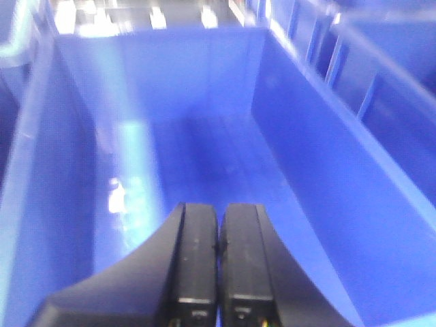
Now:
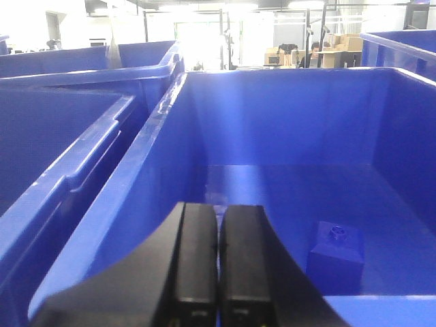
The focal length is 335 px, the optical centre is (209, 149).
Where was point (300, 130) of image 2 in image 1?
[186, 87]
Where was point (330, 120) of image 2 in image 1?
[212, 76]
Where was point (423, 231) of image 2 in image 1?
[284, 183]
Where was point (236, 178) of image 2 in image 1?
[126, 142]
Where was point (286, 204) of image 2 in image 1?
[175, 168]
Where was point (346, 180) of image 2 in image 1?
[228, 133]
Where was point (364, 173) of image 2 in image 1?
[243, 123]
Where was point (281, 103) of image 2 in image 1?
[163, 63]
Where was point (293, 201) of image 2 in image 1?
[182, 165]
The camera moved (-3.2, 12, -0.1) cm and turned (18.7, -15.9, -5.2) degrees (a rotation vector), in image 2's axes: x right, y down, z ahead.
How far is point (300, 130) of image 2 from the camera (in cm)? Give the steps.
Same point in image 1: (186, 87)
Lens distortion: small
Without the rotation = (186, 87) rotated by (-18.7, 15.9, 5.2) degrees = (281, 200)
Shift in y = 200 - 130 = 70 px
Pixels from centre = 200 - 149 = 51 px
Depth = (focal length * move down - pixels from centre * move ahead) / shift = (335 * 12 - 51 * (-0.1)) / 70 = (4020 - (-5.1)) / 70 = 4025.1 / 70 = 57.5 cm
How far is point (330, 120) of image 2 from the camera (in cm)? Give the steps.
Same point in image 1: (212, 76)
Lens distortion: small
Without the rotation = (212, 76) rotated by (-18.7, 15.9, 5.2) degrees = (309, 191)
Shift in y = 191 - 120 = 71 px
Pixels from centre = 191 - 149 = 42 px
Depth = (focal length * move down - pixels from centre * move ahead) / shift = (335 * 12 - 42 * (-0.1)) / 71 = (4020 - (-4.2)) / 71 = 4024.2 / 71 = 56.7 cm
